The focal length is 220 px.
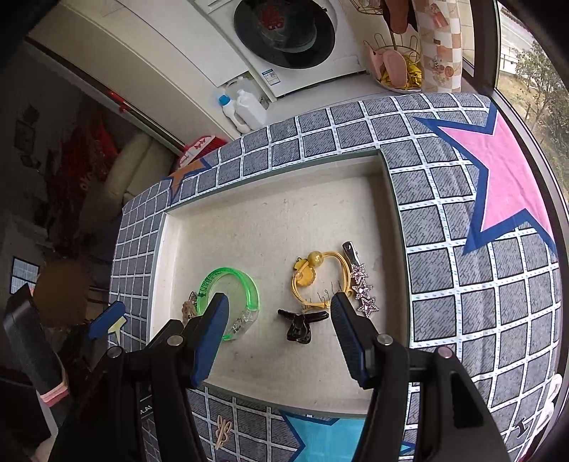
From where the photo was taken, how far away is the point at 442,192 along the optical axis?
0.502 feet

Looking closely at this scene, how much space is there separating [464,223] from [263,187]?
202 millimetres

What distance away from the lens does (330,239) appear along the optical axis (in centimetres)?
19.2

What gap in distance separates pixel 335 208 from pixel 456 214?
4.58 inches

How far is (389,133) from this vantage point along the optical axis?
19.2 centimetres

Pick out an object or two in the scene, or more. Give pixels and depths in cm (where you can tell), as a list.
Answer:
- pale hair pin [222, 431]
- star-studded silver hair clip [359, 280]: 16.5 cm

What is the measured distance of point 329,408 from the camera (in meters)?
0.13

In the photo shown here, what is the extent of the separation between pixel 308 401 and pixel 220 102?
4.383 feet

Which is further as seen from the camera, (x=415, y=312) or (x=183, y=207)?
(x=183, y=207)

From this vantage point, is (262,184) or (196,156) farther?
(196,156)

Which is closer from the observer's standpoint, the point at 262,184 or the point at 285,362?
the point at 285,362

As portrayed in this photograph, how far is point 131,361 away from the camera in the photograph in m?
0.06

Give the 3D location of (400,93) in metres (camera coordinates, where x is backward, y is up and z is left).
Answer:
(-0.785, 0.750, -0.615)

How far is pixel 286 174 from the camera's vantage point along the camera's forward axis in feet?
0.67

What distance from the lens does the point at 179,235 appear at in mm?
302

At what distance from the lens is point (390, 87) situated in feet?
2.59

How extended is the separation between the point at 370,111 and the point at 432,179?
0.371 feet

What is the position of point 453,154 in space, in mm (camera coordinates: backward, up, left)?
(-152, 88, -174)
